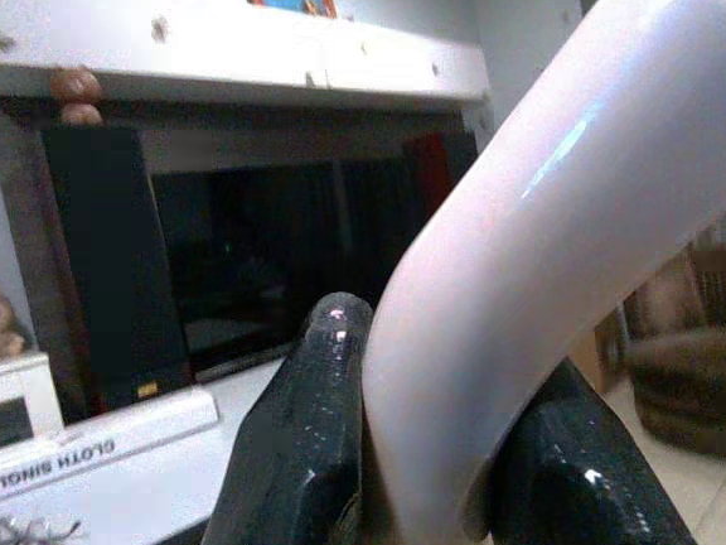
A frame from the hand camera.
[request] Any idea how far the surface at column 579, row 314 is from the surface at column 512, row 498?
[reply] Estimated: 0.9 inches.
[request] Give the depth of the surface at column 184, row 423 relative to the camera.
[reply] Around 37.4 inches.
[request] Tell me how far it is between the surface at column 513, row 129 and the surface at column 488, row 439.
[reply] ~1.5 inches
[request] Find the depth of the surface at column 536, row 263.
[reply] The camera is 2.2 inches from the surface at column 536, row 263.
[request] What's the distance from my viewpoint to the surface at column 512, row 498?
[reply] I'd estimate 2.4 inches.
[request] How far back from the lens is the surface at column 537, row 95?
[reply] It's 2.4 inches away.
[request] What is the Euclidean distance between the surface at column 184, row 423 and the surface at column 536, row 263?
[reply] ~39.3 inches
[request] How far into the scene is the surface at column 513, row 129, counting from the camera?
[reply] It's about 2.4 inches away.
